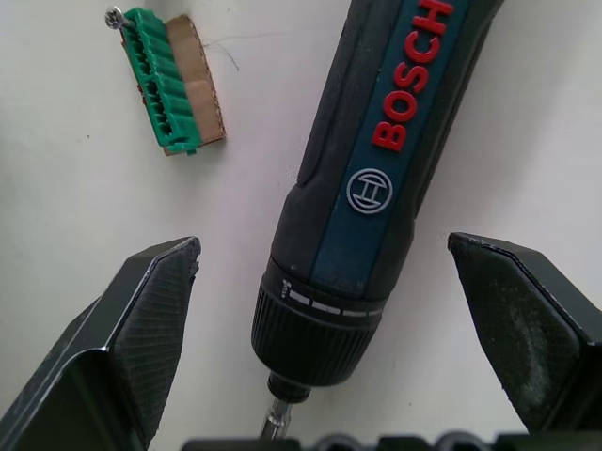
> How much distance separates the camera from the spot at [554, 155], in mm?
The spot at [554, 155] sits 111 millimeters from the camera.
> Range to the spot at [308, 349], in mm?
The distance from the camera to the spot at [308, 349] is 109 millimeters.
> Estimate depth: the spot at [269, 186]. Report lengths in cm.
The range from the camera to the spot at [269, 186] is 13.1 centimeters.
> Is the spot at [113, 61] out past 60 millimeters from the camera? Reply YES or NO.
YES
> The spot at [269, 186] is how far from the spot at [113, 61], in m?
The spot at [113, 61] and the spot at [269, 186] sit about 0.075 meters from each other.
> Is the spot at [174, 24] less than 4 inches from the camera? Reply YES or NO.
NO
